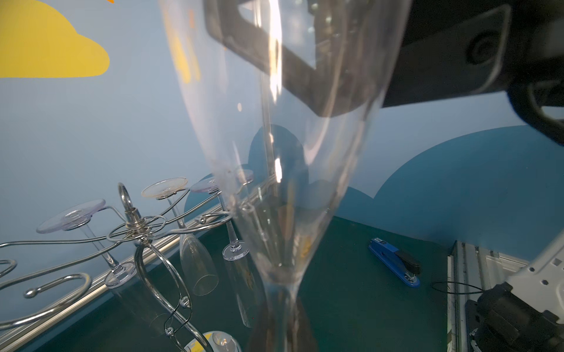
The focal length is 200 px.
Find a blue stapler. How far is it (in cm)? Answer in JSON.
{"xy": [398, 260], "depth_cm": 51.2}
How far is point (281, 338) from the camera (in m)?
0.070
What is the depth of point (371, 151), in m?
0.653
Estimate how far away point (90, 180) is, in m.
0.449
